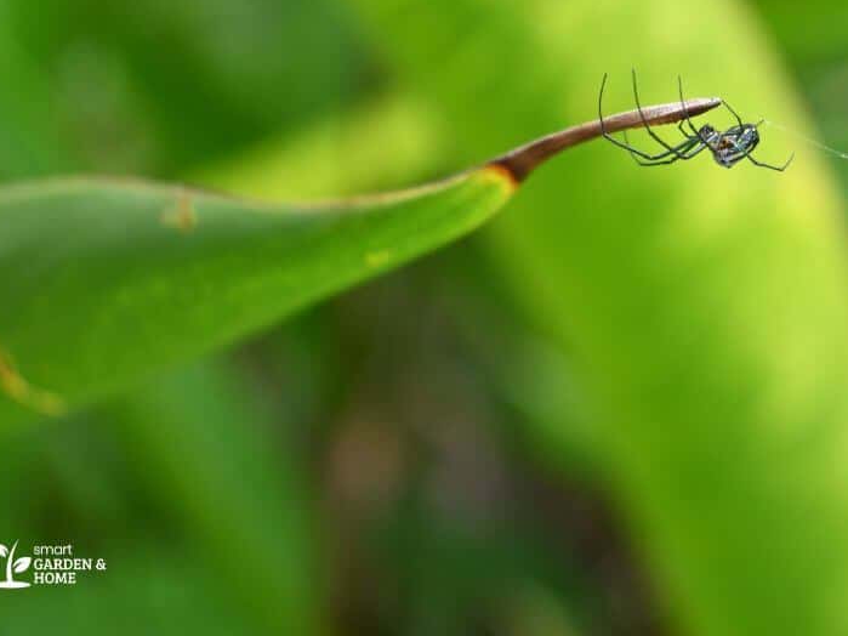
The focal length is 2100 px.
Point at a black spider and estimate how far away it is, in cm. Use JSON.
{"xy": [692, 136], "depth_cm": 20.8}
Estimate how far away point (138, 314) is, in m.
0.15
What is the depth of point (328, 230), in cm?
14.3
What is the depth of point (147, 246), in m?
0.15
